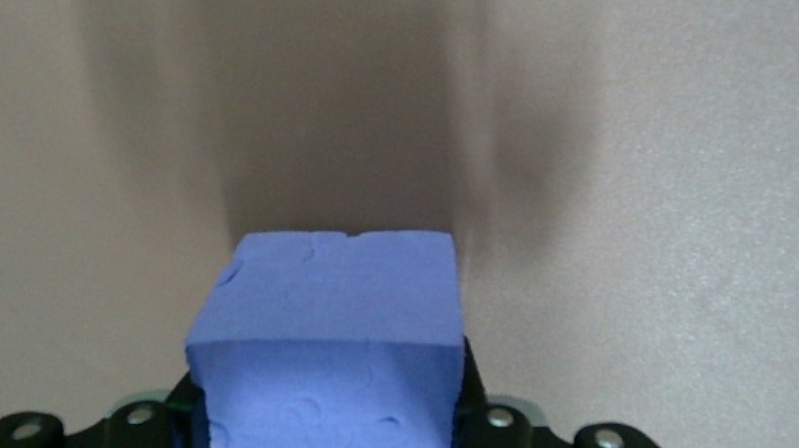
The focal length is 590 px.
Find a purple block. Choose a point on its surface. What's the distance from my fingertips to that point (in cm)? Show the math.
Where the fingertips would meet: at (341, 382), depth ≈ 16.4 cm
Purple block: at (324, 347), depth ≈ 12.0 cm
Forward = object depth - fingertip depth = 12.0 - 16.4 = -4.4 cm
Right of the fingertips ≈ -0.1 cm
Down from the fingertips ≈ -2.4 cm
Straight-line distance = √(forward² + right² + down²) = √((-4.4)² + (-0.1)² + (-2.4)²) = 5.0 cm
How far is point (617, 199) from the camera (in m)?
0.152
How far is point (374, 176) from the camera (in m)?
0.169
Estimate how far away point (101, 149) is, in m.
0.193
